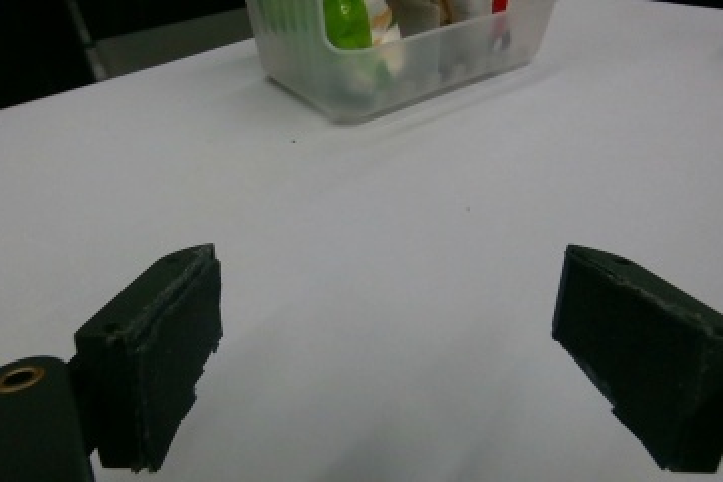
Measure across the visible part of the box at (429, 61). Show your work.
True size: about 22.3 cm
Opposite edges: (262, 61), (529, 61)
Apparent size = 529 - 262 = 267 px
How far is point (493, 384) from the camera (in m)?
0.16
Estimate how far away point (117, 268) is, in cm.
20.6
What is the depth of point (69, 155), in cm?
28.5
